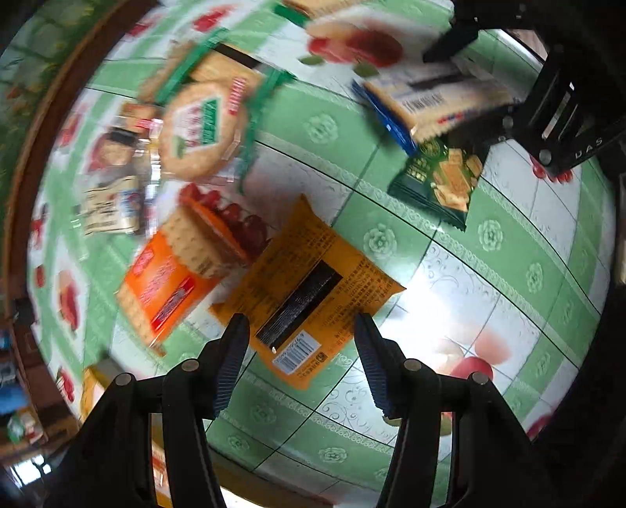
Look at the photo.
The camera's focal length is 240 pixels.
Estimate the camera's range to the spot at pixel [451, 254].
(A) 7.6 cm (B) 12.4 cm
B
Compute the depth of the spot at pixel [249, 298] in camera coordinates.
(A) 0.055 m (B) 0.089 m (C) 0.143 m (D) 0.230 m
C
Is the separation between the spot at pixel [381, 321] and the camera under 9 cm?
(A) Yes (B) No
B
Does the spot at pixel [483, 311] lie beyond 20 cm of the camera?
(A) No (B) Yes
A
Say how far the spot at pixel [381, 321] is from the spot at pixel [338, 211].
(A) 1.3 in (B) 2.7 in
B
